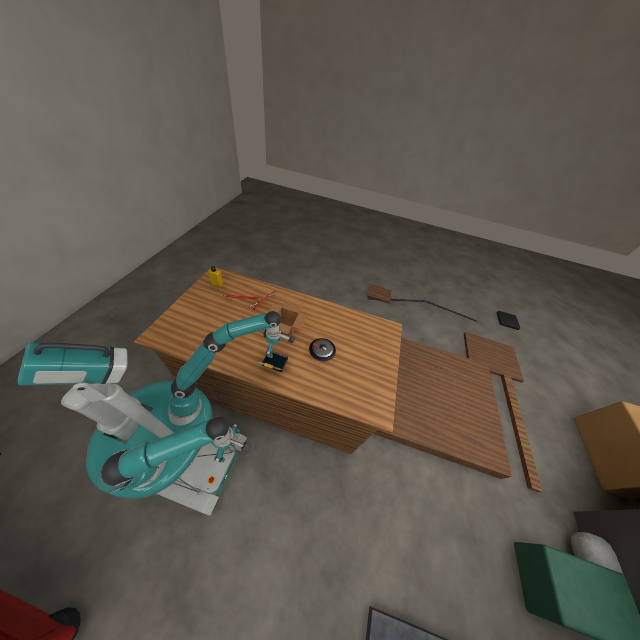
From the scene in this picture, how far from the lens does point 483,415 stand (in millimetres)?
2228

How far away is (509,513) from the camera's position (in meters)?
1.863

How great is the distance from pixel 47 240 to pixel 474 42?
6.439m

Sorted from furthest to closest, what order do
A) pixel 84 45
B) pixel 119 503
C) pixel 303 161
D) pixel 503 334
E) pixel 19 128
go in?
pixel 303 161 → pixel 503 334 → pixel 84 45 → pixel 19 128 → pixel 119 503

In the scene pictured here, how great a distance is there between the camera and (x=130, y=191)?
2725 mm

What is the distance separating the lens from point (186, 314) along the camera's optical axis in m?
1.639

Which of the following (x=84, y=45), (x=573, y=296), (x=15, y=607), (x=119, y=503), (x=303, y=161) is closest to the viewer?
(x=15, y=607)

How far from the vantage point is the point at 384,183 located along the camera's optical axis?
5595mm

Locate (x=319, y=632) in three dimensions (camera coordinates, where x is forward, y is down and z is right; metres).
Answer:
(1.372, 1.813, -0.003)

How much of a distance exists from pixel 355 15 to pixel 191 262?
4.963 meters

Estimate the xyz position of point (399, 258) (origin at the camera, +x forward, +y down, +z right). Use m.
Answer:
(4.017, -1.044, 1.350)

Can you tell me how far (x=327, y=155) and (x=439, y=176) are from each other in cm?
256.6

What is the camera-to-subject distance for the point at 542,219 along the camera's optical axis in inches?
204.94

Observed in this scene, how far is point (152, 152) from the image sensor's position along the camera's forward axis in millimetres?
2833

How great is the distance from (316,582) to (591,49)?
7.332 m

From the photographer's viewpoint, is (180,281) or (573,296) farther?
(573,296)

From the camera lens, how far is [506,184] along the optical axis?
4958mm

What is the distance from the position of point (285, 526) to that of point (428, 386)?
1.687 m

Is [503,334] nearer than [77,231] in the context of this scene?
No

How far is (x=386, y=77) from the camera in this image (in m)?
4.365

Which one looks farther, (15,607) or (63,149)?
(63,149)

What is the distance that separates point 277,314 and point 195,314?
918mm

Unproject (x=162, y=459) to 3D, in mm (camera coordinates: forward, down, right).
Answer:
(700, 413, -466)
